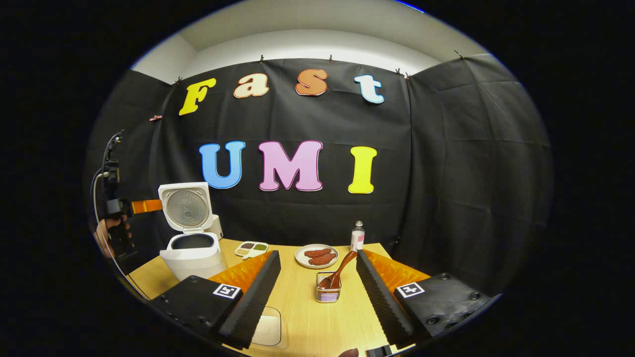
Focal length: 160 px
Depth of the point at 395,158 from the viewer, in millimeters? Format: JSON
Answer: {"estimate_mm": 941}
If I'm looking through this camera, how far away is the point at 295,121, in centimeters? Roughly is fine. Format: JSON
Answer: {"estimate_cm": 85}
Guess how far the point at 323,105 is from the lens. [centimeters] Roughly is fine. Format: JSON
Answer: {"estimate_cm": 87}
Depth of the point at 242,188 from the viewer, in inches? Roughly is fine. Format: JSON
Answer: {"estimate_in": 34}
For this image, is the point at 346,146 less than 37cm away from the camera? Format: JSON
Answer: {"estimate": false}
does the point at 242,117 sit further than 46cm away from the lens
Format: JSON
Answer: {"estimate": true}
